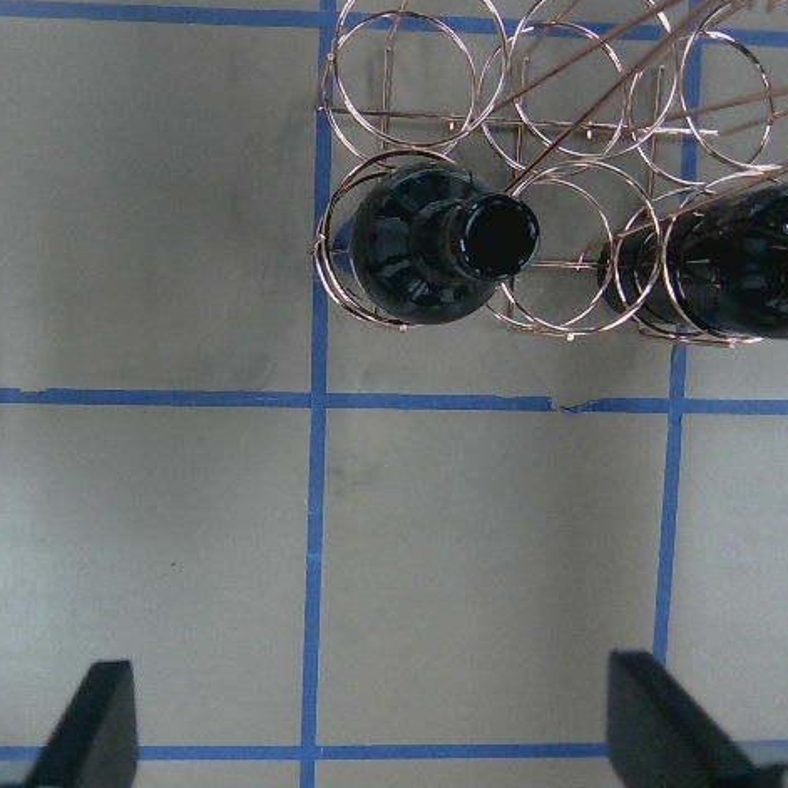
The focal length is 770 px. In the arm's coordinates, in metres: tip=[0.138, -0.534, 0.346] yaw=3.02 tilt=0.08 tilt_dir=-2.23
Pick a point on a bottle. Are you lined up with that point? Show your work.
Bottle: at (435, 240)
Spot straight below the gripper: (308, 461)
Error right in the image ~ 0.040 m
Error up in the image ~ 0.108 m
Image right, in the arm's axes = (cos(yaw), sin(yaw)) = (cos(3.02), sin(3.02)) = (-0.993, 0.121)
Image up, in the arm's axes = (-sin(yaw), cos(yaw)) = (-0.121, -0.993)
Move = error right * image right + error up * image up = 0.040 * (-0.993, 0.121) + 0.108 * (-0.121, -0.993) = (-0.053, -0.102) m
Goal = tip + move = (0.138, -0.534) + (-0.053, -0.102) = (0.085, -0.636) m
Length of the move = sqrt((-0.053)**2 + (-0.102)**2) = 0.115 m
Lined up (within 0.02 m)? 0.115 >= 0.02, so no
